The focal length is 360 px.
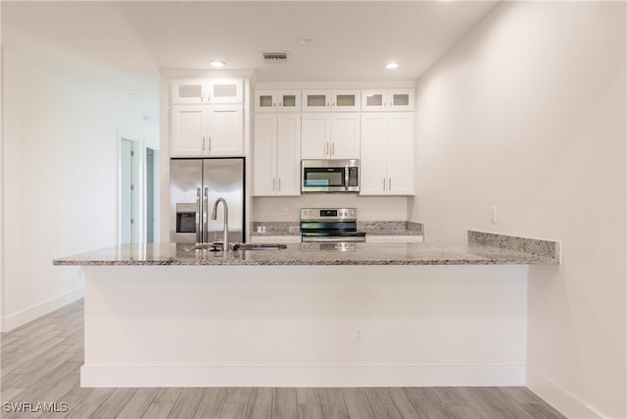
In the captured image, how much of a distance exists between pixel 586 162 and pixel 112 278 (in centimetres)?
287

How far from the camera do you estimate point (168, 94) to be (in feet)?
13.1

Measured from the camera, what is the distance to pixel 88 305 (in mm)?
2367

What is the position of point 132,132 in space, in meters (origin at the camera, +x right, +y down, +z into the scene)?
(-2.99, -1.27, 5.96)

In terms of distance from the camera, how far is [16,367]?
2688mm

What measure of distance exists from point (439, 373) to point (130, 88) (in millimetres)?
4546

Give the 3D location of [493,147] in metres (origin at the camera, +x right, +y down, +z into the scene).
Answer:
(1.33, -0.46, 2.66)

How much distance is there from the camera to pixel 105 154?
203 inches

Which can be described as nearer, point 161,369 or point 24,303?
point 161,369

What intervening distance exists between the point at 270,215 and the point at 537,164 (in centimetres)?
323

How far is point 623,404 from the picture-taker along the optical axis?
168 centimetres

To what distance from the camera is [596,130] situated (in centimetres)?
180

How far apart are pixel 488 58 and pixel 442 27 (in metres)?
0.50

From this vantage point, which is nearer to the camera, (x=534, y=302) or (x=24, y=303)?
(x=534, y=302)

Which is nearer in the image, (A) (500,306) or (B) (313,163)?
(A) (500,306)

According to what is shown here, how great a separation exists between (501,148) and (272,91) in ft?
9.02

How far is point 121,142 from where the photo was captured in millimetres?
5891

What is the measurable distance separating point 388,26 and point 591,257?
87.2 inches

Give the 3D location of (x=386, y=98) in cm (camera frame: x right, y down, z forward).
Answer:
(89, -134, 437)

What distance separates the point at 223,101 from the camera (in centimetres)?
400

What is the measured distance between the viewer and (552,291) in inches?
84.7
